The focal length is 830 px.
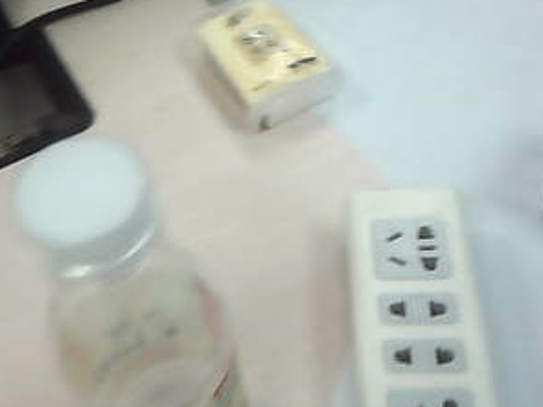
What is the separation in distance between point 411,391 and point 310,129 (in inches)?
7.31

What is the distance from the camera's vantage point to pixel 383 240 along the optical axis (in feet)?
1.325

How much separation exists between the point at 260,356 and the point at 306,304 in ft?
0.119

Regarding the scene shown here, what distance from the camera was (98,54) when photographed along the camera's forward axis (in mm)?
549

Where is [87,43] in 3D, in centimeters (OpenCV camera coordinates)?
(-12.5, -10.9, 55.6)

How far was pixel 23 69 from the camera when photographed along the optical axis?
549 mm

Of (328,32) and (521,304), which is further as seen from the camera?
(328,32)

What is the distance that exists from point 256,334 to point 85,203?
0.213 meters

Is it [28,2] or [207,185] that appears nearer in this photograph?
[207,185]

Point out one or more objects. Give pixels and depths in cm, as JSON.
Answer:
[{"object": "power strip", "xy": [427, 385], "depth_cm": 36.0}]

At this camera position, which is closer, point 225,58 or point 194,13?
point 225,58

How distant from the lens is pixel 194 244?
45.3 centimetres

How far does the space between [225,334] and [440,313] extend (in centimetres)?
12.3

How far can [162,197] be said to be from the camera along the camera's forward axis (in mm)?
473

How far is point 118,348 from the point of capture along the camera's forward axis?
0.855 feet

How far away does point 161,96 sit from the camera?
521 millimetres

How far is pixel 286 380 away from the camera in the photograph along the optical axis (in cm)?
40.3

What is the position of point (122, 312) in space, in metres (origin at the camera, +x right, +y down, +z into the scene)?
(-0.045, 0.033, 0.250)
